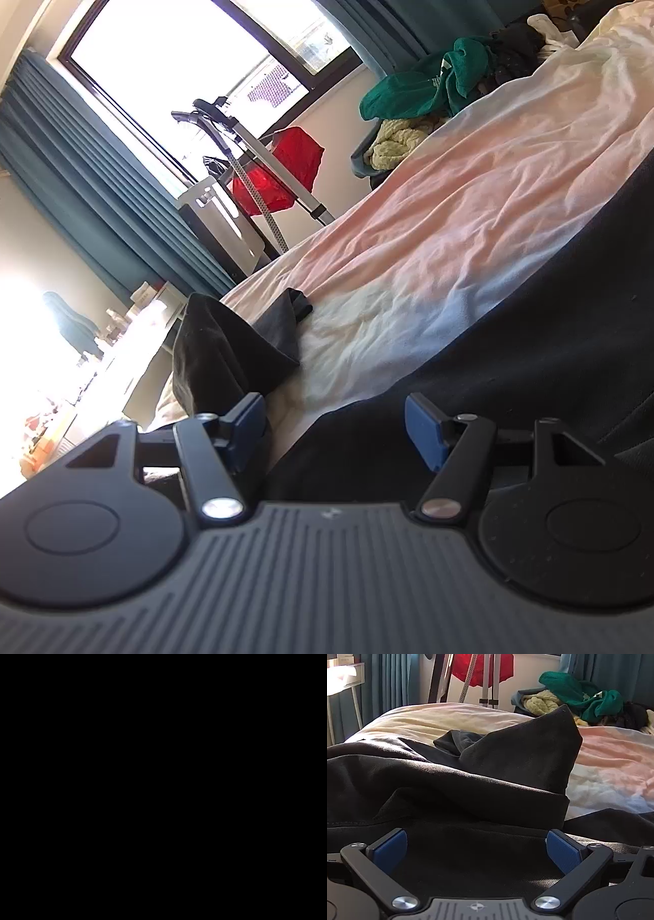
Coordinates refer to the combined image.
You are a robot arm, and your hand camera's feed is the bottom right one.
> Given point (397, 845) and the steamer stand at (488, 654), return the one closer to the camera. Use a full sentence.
In the comparison between point (397, 845) and the steamer stand at (488, 654), the closer to the camera is point (397, 845).
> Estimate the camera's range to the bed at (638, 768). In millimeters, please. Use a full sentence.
The estimated depth of the bed at (638, 768) from the camera is 532 mm.
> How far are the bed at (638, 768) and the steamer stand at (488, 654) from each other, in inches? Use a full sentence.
The bed at (638, 768) and the steamer stand at (488, 654) are 39.3 in apart.
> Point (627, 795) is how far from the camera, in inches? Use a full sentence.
The range from the camera to point (627, 795) is 16.8 in.
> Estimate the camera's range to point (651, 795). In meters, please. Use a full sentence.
Point (651, 795) has a depth from the camera of 0.433 m.
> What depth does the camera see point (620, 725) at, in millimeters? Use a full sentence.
The camera is separated from point (620, 725) by 1244 mm.
